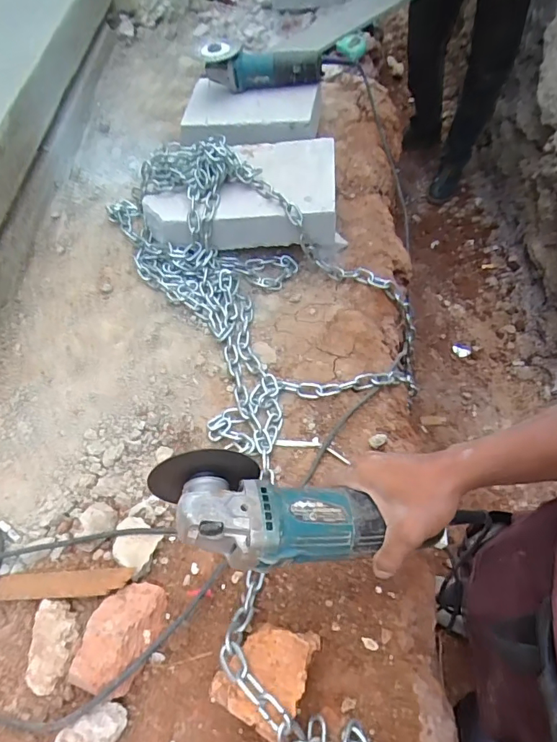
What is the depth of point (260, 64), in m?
0.986
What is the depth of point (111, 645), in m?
0.479
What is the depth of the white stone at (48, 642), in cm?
50.9
